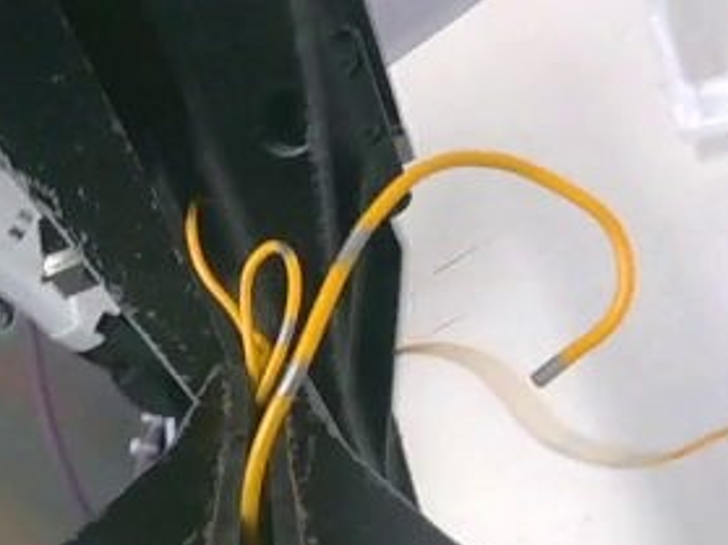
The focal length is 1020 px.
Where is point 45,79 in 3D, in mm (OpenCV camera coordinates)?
(-47, -28, 146)

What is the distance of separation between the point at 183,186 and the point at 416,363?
0.447 metres

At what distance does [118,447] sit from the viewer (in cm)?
70.5

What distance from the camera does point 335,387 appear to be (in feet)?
0.532

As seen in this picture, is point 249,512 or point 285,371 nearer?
point 249,512

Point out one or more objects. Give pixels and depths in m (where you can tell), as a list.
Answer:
- yellow cable (478, 162)
- pale beige strip (624, 457): 0.491 m

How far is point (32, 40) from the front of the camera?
0.143m

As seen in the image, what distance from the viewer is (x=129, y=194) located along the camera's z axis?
155 millimetres

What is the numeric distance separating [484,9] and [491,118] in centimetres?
10.8

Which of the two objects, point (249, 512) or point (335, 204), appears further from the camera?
point (335, 204)

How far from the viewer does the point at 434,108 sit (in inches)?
27.89

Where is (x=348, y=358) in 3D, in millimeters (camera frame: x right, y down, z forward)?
(-3, 14, 167)

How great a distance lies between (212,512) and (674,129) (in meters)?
0.535

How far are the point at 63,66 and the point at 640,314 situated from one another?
42.8 centimetres

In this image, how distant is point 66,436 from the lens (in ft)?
2.449

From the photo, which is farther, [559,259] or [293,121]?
[559,259]

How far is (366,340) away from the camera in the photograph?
0.175 metres

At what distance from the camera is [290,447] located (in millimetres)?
108
